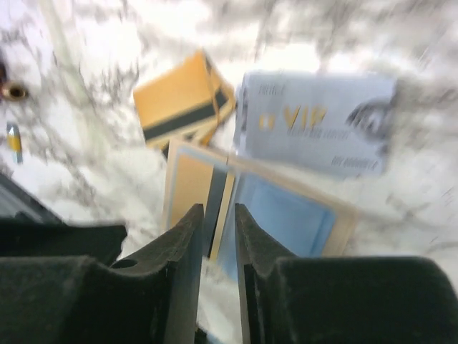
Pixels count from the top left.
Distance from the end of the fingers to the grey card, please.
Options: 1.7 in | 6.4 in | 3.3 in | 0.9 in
3.3 in
